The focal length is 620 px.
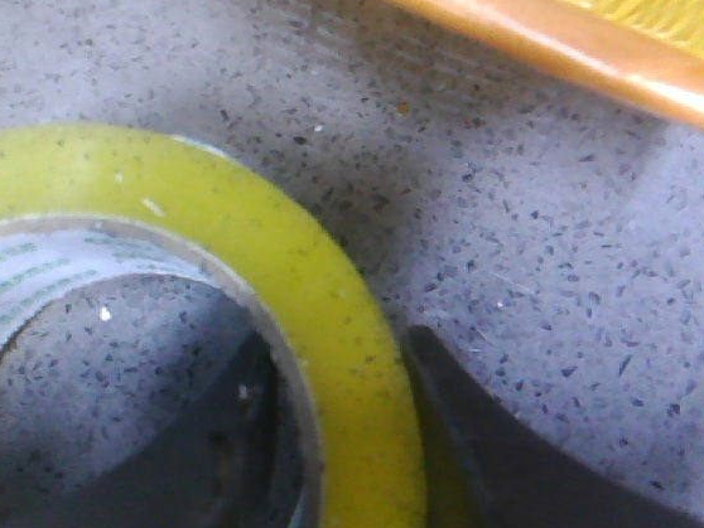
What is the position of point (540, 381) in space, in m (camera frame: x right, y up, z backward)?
(0.041, -0.025, -0.139)

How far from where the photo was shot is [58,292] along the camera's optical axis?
0.138 metres

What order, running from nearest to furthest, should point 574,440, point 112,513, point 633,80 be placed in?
point 112,513
point 633,80
point 574,440

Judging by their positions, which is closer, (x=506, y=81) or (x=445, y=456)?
(x=445, y=456)

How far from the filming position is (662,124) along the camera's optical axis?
0.149 meters

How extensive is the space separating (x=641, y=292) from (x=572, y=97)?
4.9cm

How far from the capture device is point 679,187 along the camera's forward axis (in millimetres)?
146

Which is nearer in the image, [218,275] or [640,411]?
[218,275]

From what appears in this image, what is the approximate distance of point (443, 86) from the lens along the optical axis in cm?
15.2

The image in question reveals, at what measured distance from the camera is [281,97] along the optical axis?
15.2 cm

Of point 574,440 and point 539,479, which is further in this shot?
point 574,440

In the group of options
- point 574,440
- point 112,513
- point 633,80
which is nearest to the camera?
point 112,513

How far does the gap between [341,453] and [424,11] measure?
0.219ft

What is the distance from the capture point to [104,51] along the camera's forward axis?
155mm

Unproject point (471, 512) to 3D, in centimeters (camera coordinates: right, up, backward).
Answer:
(1.3, -2.7, -7.0)

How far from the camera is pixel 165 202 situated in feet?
0.307

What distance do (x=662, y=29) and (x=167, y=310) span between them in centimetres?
12.7

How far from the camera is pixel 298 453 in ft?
0.335

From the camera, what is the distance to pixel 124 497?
0.213 ft

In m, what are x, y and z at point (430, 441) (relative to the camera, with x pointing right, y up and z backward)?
(0.011, -0.025, -0.089)

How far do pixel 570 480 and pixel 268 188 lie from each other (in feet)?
0.189

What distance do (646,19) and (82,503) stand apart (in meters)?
0.145
